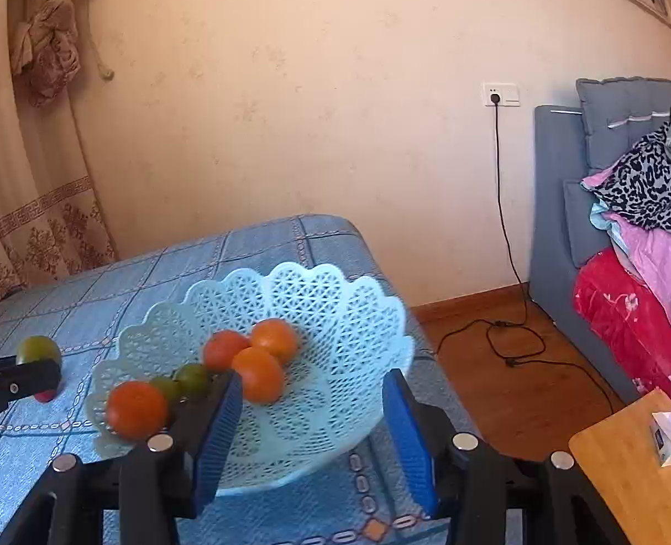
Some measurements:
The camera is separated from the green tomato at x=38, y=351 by 14.2 centimetres.
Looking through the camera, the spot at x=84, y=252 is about 101.4 centimetres away.
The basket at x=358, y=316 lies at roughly 25.3 centimetres from the camera.
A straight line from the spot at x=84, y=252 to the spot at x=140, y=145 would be 45.0 centimetres long.
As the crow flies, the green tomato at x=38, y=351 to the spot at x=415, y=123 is 120.4 centimetres.
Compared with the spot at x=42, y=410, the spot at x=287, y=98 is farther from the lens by 78.0 centimetres.
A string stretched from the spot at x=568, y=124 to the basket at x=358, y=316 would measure 134.5 centimetres.
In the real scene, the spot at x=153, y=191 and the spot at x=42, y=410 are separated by 100.7 centimetres, point to point.
